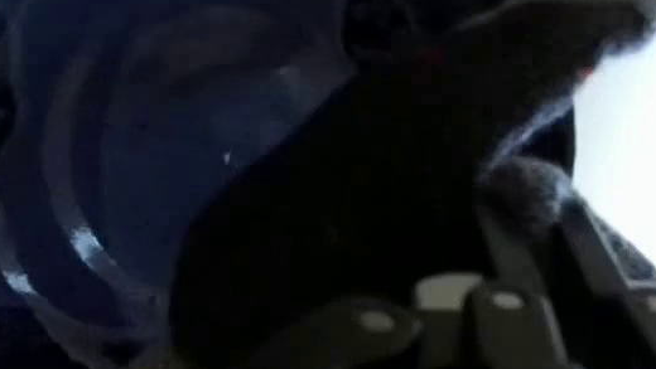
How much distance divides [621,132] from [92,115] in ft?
0.702

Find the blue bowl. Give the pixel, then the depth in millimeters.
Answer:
(106,79), 252 millimeters

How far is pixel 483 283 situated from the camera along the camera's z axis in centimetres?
13.3

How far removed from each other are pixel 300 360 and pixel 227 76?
0.161 m

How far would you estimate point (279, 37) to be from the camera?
0.862ft

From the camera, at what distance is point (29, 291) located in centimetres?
24.8

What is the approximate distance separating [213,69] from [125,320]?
0.243 ft

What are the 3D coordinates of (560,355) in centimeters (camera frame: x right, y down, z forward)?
(2.8, 2.0, 10.9)

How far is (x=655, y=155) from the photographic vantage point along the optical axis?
0.376m

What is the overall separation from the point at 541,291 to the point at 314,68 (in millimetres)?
141

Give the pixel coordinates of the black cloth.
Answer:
(371, 193)

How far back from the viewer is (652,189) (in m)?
0.383

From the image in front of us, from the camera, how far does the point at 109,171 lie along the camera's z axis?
0.257m

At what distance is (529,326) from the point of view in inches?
4.69

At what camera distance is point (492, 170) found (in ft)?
0.516

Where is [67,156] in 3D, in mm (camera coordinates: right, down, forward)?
(-69, -8, 251)
